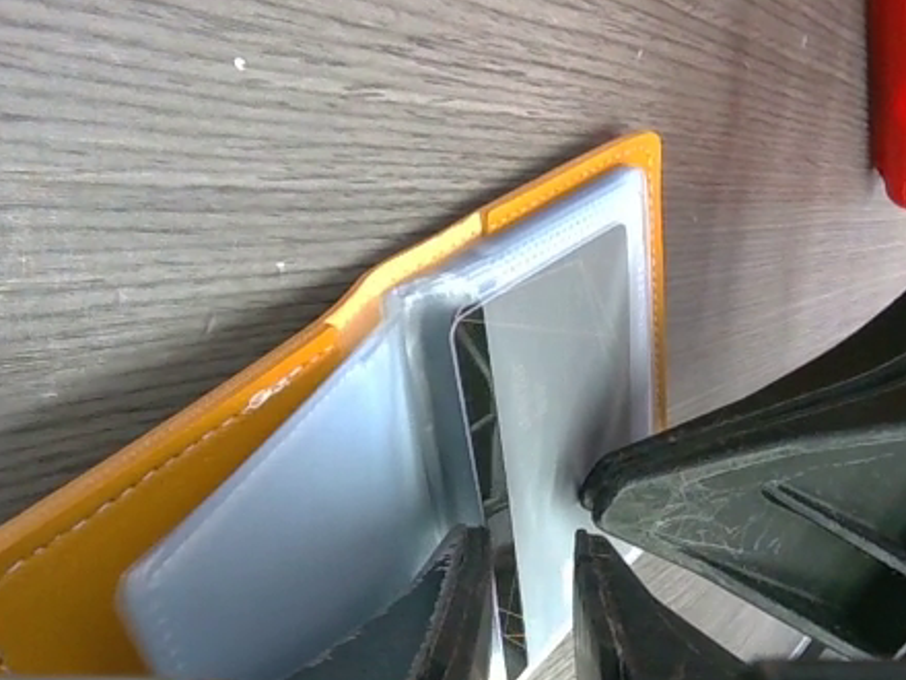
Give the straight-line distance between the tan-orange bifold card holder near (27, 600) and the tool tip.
Roughly 80 mm

